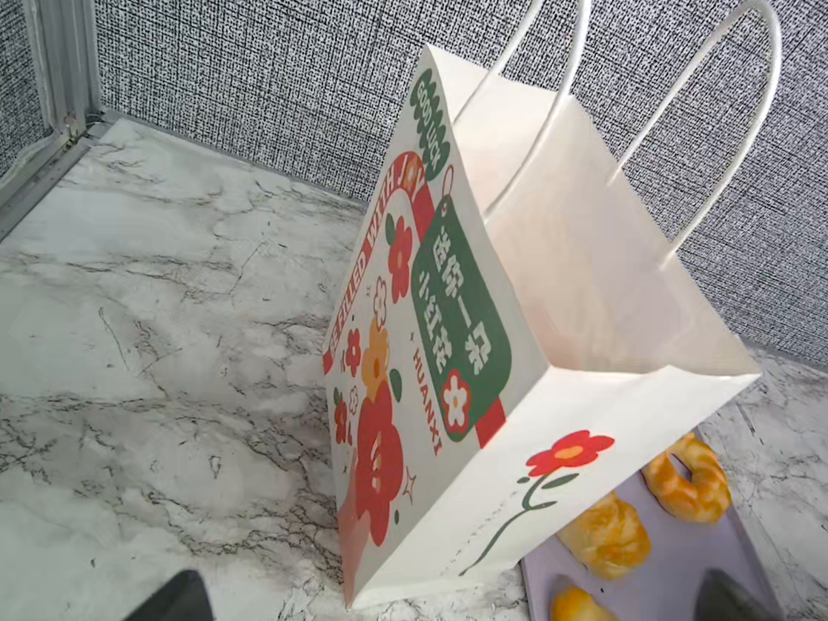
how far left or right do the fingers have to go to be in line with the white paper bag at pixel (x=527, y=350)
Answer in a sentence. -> That's 2.9 centimeters to the right.
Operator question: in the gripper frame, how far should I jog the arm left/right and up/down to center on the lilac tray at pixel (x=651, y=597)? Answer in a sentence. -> To center the lilac tray at pixel (x=651, y=597) on the tool axis, the gripper moves 17.7 centimeters to the right and 30.5 centimeters down.
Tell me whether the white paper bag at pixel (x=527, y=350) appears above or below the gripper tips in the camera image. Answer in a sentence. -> The white paper bag at pixel (x=527, y=350) appears above the gripper tips in the camera image.
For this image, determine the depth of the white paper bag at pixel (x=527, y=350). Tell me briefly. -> 16.8 centimeters, roughly.
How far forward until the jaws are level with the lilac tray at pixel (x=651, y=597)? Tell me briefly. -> 21.1 centimeters forward.
